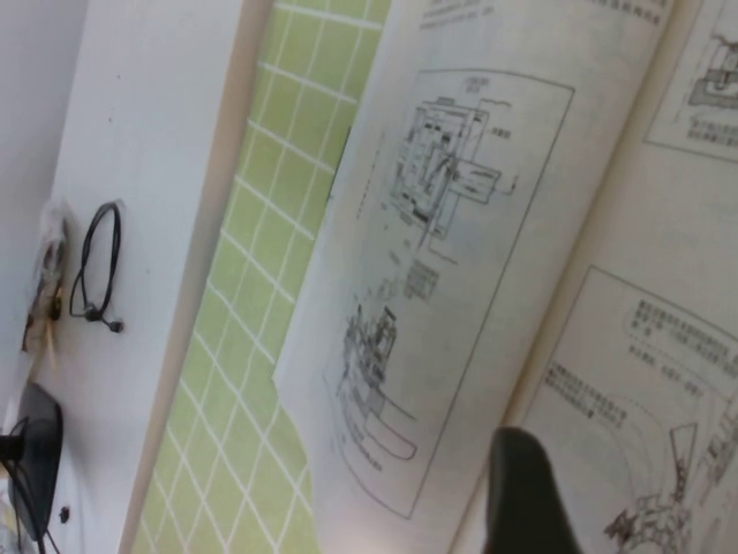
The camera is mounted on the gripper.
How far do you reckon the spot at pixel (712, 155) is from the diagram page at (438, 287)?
They're about 9 centimetres apart.

